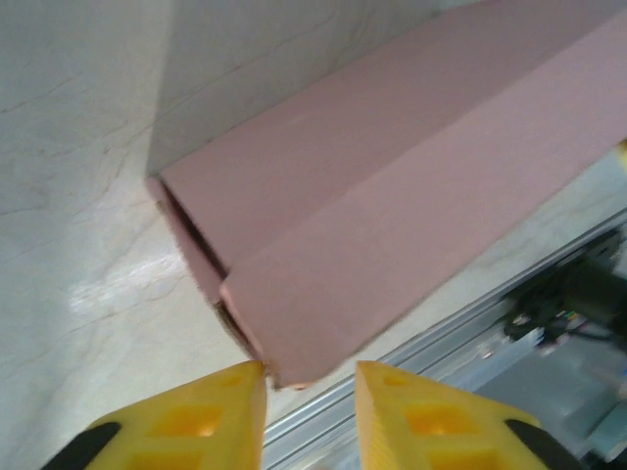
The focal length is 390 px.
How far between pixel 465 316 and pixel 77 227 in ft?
1.118

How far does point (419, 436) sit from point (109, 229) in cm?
18.1

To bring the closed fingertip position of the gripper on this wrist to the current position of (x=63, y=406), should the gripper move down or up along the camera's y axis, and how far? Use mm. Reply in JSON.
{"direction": "down", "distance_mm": 61}

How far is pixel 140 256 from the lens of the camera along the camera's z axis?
0.205 metres

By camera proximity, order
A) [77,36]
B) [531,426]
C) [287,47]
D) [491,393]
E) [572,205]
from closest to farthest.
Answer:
[531,426] < [77,36] < [287,47] < [572,205] < [491,393]

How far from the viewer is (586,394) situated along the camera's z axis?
648 mm

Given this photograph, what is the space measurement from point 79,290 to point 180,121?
0.331 feet

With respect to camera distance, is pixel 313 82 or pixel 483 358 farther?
pixel 483 358

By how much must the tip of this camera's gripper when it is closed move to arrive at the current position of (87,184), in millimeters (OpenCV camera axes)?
(-105, -60, 88)

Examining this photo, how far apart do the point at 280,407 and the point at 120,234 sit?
18.7 cm

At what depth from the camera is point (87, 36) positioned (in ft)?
0.527

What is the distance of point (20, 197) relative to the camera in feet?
0.558

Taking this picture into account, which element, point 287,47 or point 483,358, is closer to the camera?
point 287,47

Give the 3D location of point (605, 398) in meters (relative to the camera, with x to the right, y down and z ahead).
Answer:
(0.557, 0.303, 0.712)

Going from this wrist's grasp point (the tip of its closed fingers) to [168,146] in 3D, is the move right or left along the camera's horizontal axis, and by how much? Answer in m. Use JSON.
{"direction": "left", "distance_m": 0.071}

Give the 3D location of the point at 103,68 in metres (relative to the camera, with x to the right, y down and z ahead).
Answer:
(-0.090, -0.074, 0.167)

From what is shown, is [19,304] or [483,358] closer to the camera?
[19,304]

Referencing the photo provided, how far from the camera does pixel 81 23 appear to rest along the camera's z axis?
15.8 cm

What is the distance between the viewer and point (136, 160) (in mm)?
187

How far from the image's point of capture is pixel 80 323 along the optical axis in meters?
0.203

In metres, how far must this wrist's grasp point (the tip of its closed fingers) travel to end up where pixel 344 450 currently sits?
0.321

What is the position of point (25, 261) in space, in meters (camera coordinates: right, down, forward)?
(-0.133, 0.012, 0.180)

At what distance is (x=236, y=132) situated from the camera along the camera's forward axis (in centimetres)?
20.0

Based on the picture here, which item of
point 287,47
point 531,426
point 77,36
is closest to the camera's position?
point 531,426

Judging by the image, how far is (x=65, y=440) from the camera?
8.78 inches

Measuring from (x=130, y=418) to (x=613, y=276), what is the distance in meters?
0.491

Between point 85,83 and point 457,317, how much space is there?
34.9 centimetres
